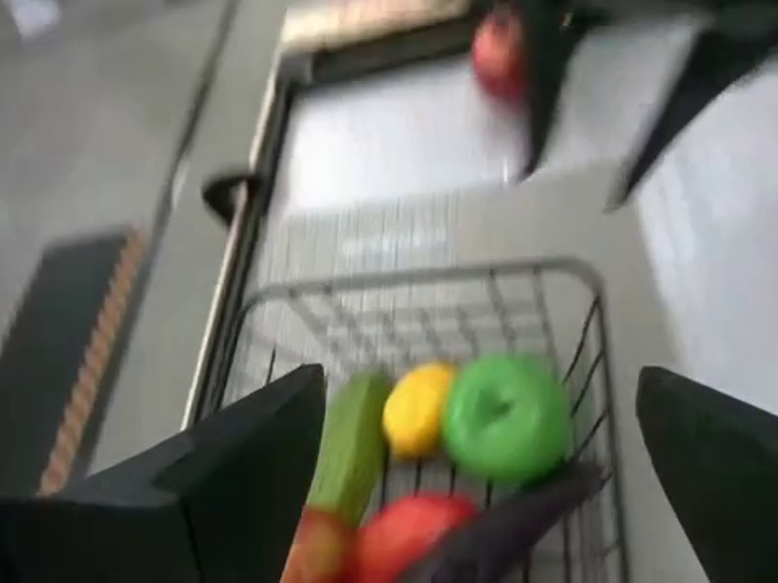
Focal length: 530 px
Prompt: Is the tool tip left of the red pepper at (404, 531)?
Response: Nope.

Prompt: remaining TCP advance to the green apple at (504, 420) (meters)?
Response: 0.159 meters.

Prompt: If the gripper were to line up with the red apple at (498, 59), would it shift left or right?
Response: Right.

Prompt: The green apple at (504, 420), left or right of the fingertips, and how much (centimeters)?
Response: 2.8 centimeters to the right.

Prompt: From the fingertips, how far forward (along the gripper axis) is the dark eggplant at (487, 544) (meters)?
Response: 0.106 meters.

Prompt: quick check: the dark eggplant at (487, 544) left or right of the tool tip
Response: Right.

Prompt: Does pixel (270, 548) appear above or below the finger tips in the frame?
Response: Below.

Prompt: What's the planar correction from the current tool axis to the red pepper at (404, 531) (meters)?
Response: 0.028 meters to the left and 0.170 meters down.

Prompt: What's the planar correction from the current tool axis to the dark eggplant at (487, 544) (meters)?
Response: 0.015 meters to the right and 0.150 meters down.

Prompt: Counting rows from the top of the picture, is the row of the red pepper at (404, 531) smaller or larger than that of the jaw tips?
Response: Larger.

